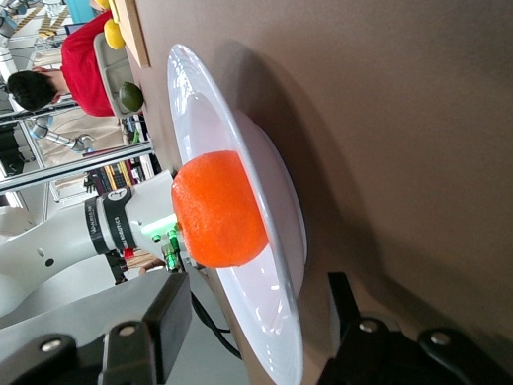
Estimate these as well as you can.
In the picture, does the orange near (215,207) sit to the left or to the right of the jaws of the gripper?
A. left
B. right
A. left

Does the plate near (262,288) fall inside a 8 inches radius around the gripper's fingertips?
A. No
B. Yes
B. Yes

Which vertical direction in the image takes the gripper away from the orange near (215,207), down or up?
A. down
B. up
A. down

